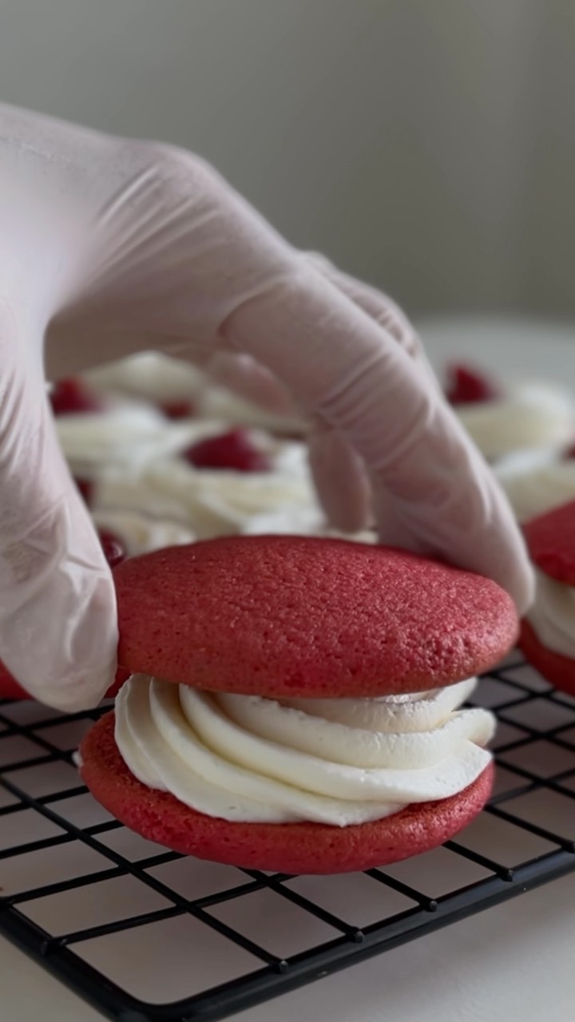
Operator: distance camera the red whoopie pie at 298,655
I need it in cm. Just the number.
Robot: 35.3
Operator: How far is the bottom red cookie at 270,838 from where the picture was taken in cm? Just the number.
Robot: 35.8
Operator: Is the surface at 56,685 out past 22 cm from the camera? Yes or no?
Robot: Yes.
Operator: Find the distance between the white cream filling at 300,751 and the camera. I need it in cm. Just the number.
Robot: 36.6
Operator: Now find how far the white cream filling at 300,751 is from the red whoopie pie at 298,655. I need it in cm. Just the number.
Robot: 2.2
Operator: Estimate how far from the lens the surface at 129,734 is. I need it in cm. Just the number.
Robot: 37.7
